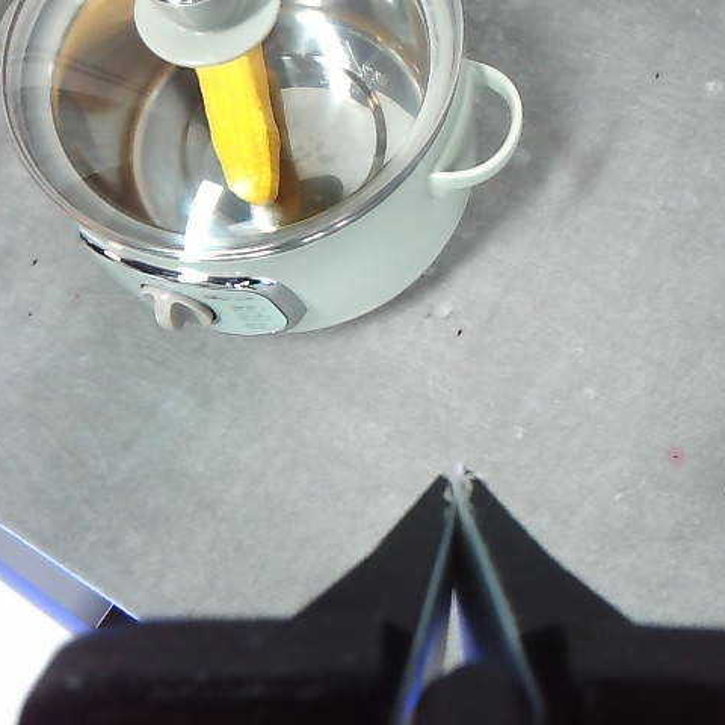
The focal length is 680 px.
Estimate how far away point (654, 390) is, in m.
0.440
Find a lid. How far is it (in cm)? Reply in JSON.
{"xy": [361, 91], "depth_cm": 46.1}
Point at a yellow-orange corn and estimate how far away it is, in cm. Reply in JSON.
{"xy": [240, 114], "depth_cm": 35.7}
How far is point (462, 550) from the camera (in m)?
0.108
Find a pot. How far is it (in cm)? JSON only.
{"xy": [361, 272], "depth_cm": 37.5}
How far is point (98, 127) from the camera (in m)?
0.368
